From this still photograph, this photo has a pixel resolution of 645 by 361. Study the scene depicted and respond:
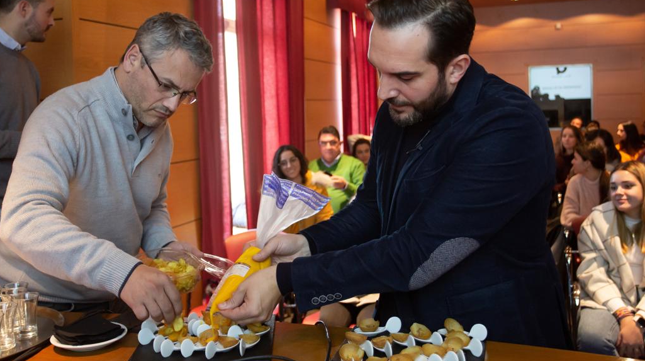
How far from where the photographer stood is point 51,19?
9.36ft

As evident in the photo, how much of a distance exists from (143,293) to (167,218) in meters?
0.73

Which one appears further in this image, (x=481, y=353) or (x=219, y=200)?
(x=219, y=200)

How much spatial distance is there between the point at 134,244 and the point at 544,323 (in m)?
1.17

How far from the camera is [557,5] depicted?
1225 cm

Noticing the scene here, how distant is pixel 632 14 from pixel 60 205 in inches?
495

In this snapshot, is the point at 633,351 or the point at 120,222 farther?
the point at 633,351

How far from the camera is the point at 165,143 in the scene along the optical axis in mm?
2028

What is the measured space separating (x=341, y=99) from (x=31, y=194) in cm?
661

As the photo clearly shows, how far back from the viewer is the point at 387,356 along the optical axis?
50.3 inches

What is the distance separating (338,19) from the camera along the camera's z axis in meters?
7.79

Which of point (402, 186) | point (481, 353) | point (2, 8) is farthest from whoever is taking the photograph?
point (2, 8)

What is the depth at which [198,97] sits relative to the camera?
441 centimetres

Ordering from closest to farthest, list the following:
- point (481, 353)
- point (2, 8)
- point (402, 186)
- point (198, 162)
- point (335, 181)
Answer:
point (481, 353), point (402, 186), point (2, 8), point (198, 162), point (335, 181)

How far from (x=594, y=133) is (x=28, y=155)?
6466 mm

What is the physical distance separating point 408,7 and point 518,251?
2.08 feet

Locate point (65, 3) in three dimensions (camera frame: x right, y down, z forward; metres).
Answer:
(-1.27, -0.88, 3.14)

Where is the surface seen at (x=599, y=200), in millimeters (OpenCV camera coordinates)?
(2118, 149, 4871)

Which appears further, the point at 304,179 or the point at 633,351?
the point at 304,179

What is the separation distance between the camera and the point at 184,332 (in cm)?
141

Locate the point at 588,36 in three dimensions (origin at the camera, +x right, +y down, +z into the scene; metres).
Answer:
(5.11, -2.76, 12.21)

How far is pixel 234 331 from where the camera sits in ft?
4.65

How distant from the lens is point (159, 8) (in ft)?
13.0
